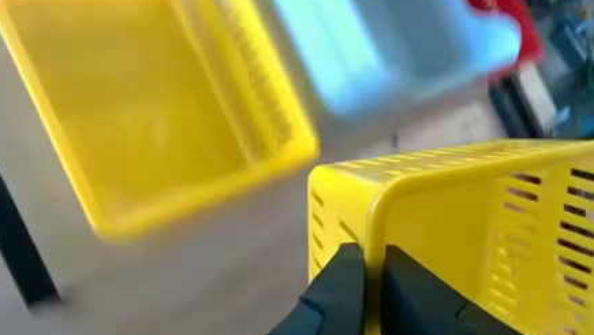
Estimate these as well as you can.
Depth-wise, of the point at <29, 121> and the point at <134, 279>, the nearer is the point at <29, 121>.
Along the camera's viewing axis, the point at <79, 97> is 0.24 meters out.
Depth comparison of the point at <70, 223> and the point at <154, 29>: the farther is the point at <154, 29>.
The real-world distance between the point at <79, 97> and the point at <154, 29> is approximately 0.06 meters.
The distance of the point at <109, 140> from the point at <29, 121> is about 0.04 meters.
